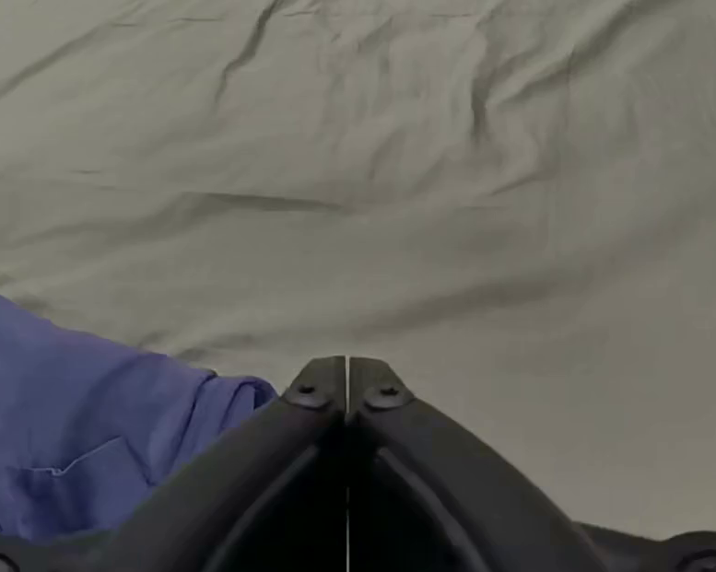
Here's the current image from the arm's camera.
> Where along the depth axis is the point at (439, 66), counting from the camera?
From where the picture was taken, the point at (439, 66) is about 381 mm away.
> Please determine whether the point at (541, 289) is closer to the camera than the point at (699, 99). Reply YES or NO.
YES
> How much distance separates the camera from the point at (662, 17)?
The estimated depth of the point at (662, 17) from the camera is 386 mm.
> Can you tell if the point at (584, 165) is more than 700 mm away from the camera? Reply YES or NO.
NO
